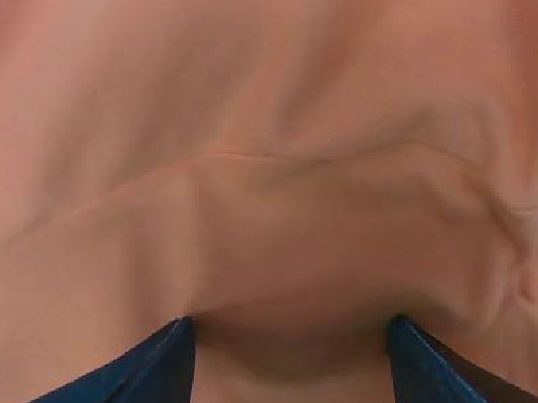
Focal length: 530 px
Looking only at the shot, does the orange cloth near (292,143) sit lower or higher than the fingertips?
higher
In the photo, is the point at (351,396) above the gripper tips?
no
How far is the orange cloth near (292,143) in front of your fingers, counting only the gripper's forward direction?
2 centimeters
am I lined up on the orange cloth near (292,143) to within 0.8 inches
no
